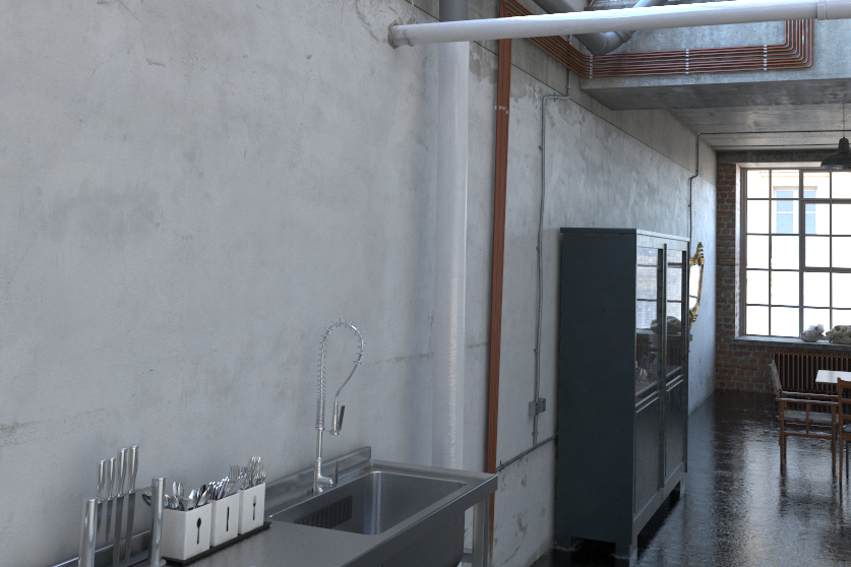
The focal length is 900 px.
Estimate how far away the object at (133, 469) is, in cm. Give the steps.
Endpoints: (134, 444), (132, 493)
Physical size ≈ 13.6 cm
Apparent size = √((134 − 132)² + (493 − 444)²) = 49 px
Depth = focal length × physical size / apparent size = 900 × 13.6 / 49 = 249.8 cm
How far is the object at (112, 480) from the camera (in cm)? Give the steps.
Endpoints: (112, 457), (111, 499)
Physical size ≈ 11.4 cm
Apparent size = √((112 − 111)² + (499 − 457)²) = 42 px
Depth = focal length × physical size / apparent size = 900 × 11.4 / 42 = 244.3 cm
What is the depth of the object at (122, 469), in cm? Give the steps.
Endpoints: (123, 448), (122, 495)
Physical size ≈ 13.0 cm
Apparent size = √((123 − 122)² + (495 − 448)²) = 47 px
Depth = focal length × physical size / apparent size = 900 × 13.0 / 47 = 248.9 cm
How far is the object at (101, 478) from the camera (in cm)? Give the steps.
Endpoints: (103, 459), (101, 503)
Physical size ≈ 11.6 cm
Apparent size = √((103 − 101)² + (503 − 459)²) = 44 px
Depth = focal length × physical size / apparent size = 900 × 11.6 / 44 = 237.3 cm
